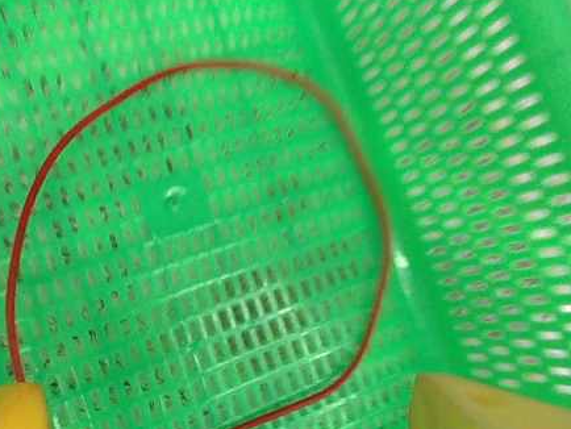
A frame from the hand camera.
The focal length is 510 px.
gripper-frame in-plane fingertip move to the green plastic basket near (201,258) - Left by 10 millimeters / down by 42 millimeters.
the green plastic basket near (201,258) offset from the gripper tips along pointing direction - 123 millimeters.
